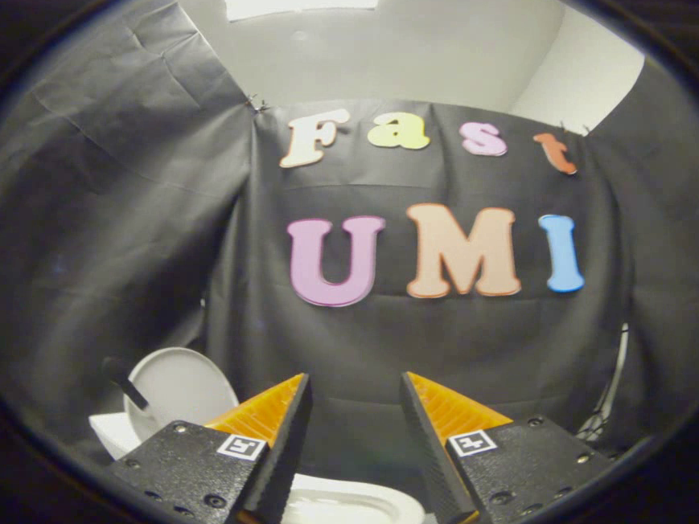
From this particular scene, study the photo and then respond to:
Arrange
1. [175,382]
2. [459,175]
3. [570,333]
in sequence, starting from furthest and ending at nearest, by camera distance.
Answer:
[459,175]
[570,333]
[175,382]

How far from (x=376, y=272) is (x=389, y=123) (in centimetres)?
69.1

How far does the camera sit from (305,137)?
0.90 meters

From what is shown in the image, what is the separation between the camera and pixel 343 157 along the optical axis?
835mm

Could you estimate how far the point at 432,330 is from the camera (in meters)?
0.60

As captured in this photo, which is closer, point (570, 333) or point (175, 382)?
point (175, 382)

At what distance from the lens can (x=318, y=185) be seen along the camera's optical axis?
31.53 inches

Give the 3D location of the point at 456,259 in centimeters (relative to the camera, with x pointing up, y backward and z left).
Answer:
(0.8, -64.6, -28.2)

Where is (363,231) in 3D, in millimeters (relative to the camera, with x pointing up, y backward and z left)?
(99, -716, -40)

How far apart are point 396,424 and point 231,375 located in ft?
1.55

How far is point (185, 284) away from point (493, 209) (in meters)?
0.94

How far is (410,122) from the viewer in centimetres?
85.4

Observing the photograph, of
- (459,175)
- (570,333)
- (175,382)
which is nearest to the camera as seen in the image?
(175,382)

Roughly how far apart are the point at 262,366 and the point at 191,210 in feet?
1.79

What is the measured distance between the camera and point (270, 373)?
612 mm

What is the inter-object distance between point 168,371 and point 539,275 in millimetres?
923

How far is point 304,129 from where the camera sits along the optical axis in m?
0.92

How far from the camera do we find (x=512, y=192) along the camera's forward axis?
0.68 metres

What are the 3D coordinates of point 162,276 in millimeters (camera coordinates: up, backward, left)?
(-44, -539, 482)

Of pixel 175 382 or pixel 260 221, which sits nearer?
pixel 175 382

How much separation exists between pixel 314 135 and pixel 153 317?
90.6 cm

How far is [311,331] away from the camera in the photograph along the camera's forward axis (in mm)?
639

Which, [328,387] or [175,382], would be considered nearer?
[175,382]
